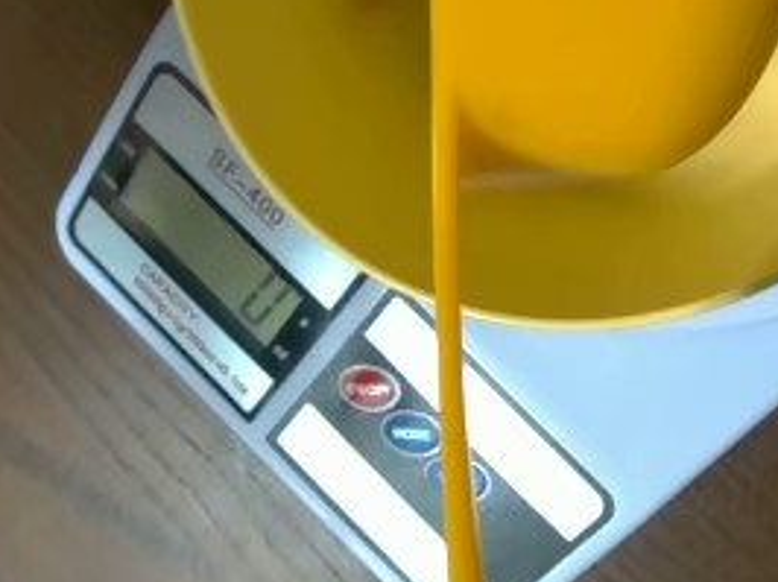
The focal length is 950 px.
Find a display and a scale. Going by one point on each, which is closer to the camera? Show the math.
Display: pixel (162, 203), depth ≈ 22.1 cm
Scale: pixel (606, 410), depth ≈ 19.6 cm
Depths: 19.6 < 22.1
Closer to the camera: scale
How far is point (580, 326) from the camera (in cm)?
13.0
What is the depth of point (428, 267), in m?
0.140
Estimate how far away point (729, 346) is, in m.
0.185
